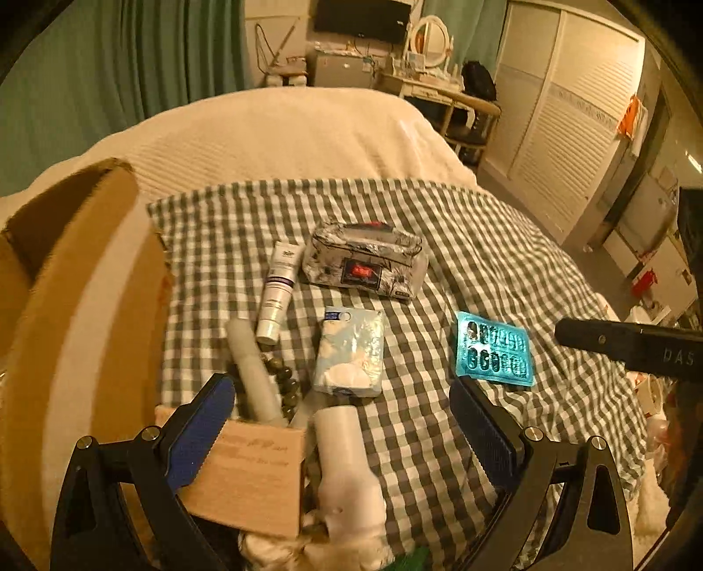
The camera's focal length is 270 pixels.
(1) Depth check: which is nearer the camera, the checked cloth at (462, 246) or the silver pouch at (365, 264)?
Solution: the silver pouch
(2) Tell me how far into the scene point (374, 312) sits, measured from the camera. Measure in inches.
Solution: approx. 9.1 inches
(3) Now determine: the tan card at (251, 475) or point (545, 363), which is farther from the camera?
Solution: point (545, 363)
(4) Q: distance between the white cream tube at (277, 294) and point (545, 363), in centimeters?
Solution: approx. 29.3 centimeters
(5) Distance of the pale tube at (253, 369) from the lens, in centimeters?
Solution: approx. 19.5 centimeters
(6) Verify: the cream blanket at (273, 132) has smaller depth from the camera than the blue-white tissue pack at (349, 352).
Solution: no
